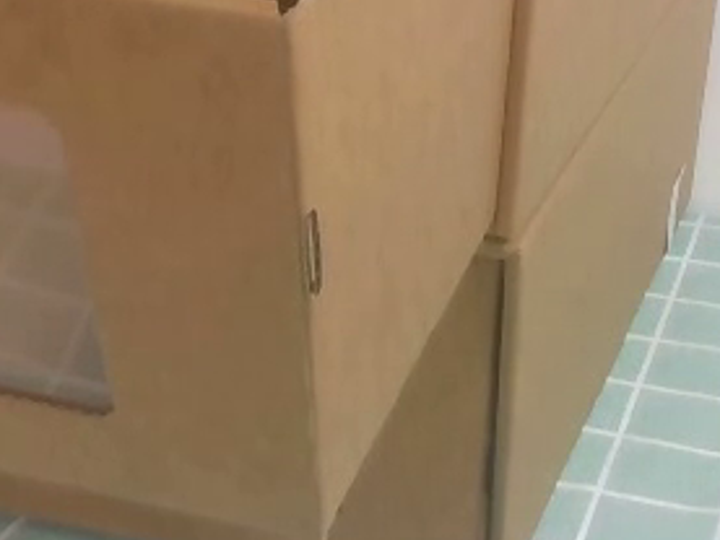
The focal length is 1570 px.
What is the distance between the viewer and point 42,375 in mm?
347

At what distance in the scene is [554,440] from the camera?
0.549m

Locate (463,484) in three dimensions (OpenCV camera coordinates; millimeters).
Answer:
(31, 66, 476)

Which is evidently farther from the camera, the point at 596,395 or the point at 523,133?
the point at 596,395

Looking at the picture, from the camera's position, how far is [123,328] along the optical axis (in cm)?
32.8

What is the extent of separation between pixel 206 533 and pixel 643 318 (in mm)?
246

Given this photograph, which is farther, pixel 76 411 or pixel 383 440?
pixel 383 440

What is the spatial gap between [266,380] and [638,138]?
302 mm

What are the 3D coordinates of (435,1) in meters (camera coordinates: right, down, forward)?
(0.016, -0.057, 0.337)

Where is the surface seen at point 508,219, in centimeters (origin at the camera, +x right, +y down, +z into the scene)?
(4.0, -1.4, 43.0)

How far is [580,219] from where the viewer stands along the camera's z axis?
20.12 inches

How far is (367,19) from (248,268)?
5.2cm

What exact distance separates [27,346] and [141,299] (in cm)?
3.6

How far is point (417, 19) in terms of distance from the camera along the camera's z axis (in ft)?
1.078

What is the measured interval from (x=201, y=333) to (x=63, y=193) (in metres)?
0.038

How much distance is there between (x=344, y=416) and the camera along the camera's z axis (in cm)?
34.2

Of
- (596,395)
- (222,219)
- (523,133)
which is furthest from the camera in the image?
(596,395)

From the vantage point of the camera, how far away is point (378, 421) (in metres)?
0.367

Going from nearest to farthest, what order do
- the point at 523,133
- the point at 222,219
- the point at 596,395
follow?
the point at 222,219, the point at 523,133, the point at 596,395

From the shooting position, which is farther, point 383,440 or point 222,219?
point 383,440

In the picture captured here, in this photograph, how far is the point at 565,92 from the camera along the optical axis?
0.452 metres

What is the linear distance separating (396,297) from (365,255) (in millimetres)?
32

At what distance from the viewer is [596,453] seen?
596 mm
